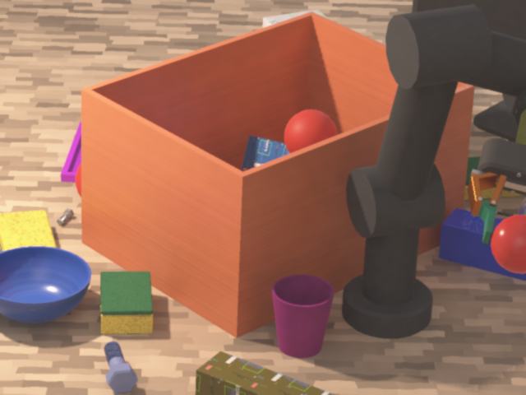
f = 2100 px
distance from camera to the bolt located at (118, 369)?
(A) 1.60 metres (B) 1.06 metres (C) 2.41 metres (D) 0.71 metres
(C) 2.41 metres
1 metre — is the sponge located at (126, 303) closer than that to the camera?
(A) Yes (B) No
(B) No
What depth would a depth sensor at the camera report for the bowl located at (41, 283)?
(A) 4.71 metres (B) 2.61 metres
(B) 2.61 metres
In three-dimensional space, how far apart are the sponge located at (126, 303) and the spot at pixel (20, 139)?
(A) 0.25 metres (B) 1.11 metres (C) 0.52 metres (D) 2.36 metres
(C) 0.52 metres
